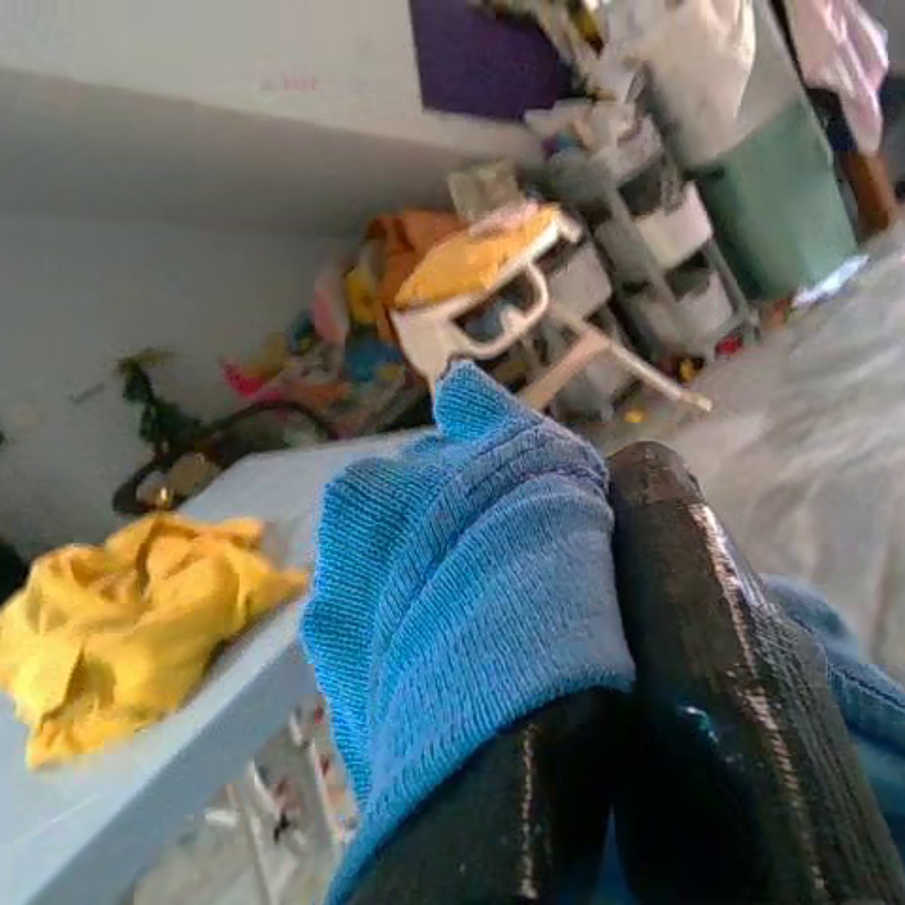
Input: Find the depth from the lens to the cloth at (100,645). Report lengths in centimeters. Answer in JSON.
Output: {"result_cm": 53.6}
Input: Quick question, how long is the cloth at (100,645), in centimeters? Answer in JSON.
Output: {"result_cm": 24.3}
